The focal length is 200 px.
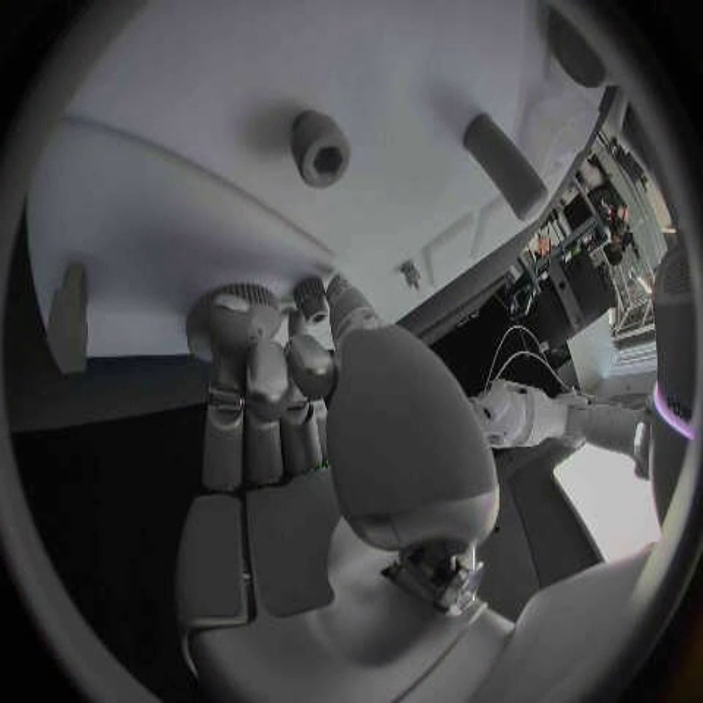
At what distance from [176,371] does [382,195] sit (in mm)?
184

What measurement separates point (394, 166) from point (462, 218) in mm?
106

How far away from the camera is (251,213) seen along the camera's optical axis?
6.5cm

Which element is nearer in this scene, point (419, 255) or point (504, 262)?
point (419, 255)

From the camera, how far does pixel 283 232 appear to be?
8.2 cm

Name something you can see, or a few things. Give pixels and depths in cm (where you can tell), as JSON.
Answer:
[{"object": "board", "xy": [176, 132]}, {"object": "hollow peg", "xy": [321, 147], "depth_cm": 3.3}]

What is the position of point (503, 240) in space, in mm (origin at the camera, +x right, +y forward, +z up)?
(242, 229, 135)

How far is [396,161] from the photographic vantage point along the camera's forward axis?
2.53 inches

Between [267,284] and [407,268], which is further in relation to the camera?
[407,268]

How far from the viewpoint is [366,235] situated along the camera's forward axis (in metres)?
0.105

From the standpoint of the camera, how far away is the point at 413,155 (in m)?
0.064

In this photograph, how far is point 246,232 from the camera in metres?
0.071

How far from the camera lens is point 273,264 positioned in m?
0.096

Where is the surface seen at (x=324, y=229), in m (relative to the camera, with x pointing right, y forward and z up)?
(-0.009, 0.081, 0.043)

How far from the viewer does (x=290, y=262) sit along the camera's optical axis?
0.336 feet

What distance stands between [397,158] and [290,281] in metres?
0.081

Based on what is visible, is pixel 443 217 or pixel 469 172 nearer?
pixel 469 172

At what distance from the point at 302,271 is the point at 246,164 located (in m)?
0.073
